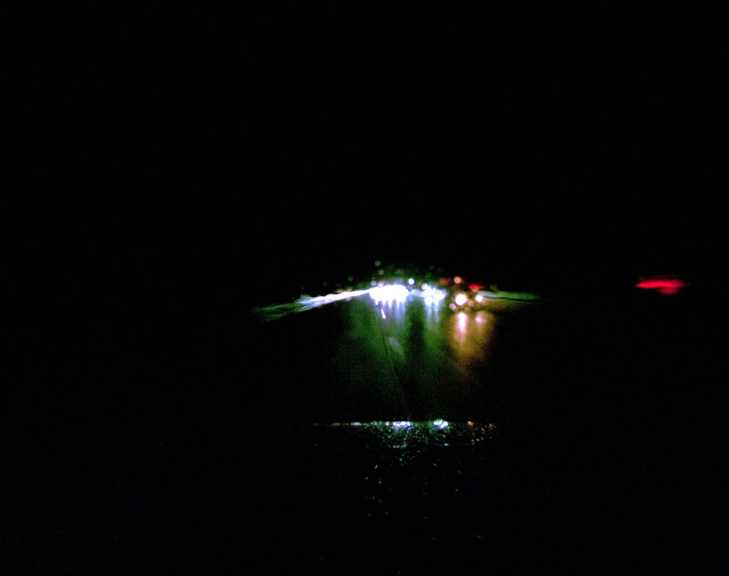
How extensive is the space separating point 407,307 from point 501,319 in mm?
9560

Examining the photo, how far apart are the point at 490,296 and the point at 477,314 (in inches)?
624

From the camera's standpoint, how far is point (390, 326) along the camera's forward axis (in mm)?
11190

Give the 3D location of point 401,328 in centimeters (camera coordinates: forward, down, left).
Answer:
(1049, 155, -144)

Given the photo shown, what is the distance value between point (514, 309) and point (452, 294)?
447 cm

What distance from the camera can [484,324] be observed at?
35.7 ft

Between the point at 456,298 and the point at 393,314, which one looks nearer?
the point at 393,314

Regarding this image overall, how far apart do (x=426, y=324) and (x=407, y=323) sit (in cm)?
101

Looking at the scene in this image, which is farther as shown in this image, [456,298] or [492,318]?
[456,298]

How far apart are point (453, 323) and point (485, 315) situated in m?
3.60

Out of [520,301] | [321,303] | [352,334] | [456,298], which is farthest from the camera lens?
[520,301]

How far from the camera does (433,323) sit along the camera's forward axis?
38.6 feet

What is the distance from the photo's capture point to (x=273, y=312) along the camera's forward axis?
34.7 ft

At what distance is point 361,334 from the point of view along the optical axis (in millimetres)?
9366

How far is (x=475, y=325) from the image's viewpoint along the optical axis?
10.7 meters

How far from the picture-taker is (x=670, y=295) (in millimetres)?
13033

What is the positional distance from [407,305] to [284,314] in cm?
1410

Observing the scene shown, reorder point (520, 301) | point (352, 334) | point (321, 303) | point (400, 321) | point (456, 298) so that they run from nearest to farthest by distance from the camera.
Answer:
point (352, 334)
point (400, 321)
point (456, 298)
point (321, 303)
point (520, 301)

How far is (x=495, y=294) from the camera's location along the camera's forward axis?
91.6 ft

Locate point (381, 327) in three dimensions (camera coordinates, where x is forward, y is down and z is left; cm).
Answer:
(1071, 152, -67)

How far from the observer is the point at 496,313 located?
48.9 feet

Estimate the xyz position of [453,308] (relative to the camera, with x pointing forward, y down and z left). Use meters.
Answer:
(19.40, 1.32, -6.66)

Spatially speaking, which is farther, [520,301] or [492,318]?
[520,301]
